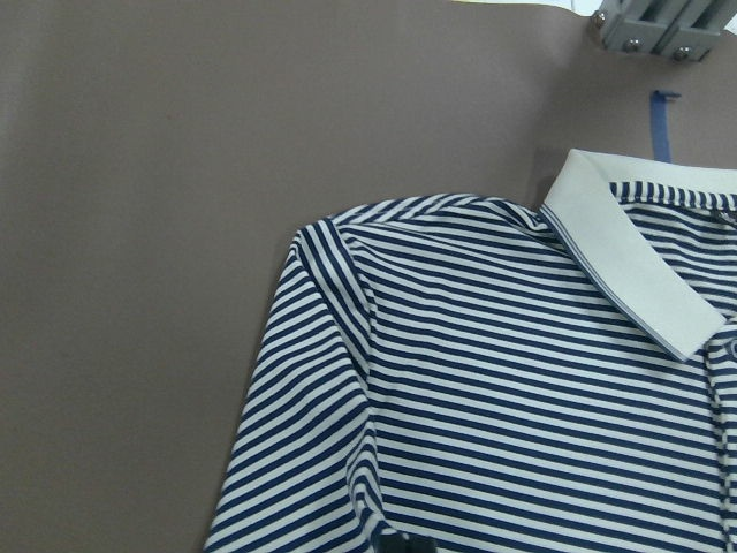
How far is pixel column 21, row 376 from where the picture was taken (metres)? Its depth is about 0.233 m.
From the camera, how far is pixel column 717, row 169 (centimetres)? Looks like 30.8 cm.
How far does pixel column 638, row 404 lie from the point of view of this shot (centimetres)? Maybe 25.1 cm.
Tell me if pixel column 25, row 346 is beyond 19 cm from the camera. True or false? true
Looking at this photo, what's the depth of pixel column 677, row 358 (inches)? About 10.0 in.
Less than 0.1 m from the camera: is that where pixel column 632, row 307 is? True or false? false
